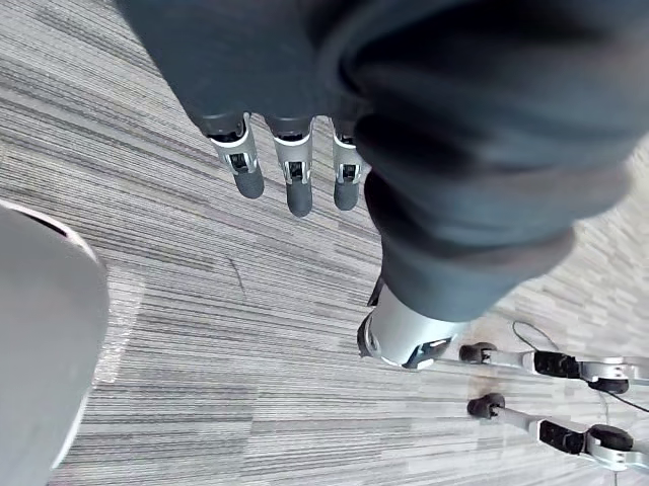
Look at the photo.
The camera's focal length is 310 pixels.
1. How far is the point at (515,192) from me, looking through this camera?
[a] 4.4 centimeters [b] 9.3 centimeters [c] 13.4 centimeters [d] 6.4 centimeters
[d]
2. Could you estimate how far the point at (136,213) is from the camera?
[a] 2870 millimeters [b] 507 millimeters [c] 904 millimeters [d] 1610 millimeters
[b]
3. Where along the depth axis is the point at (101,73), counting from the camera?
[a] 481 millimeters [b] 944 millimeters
[a]
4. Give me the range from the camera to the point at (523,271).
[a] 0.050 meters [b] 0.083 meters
[b]
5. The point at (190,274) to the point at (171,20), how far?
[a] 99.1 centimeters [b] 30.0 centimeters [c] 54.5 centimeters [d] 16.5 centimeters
[c]
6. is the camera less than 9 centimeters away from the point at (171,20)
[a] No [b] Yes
[b]
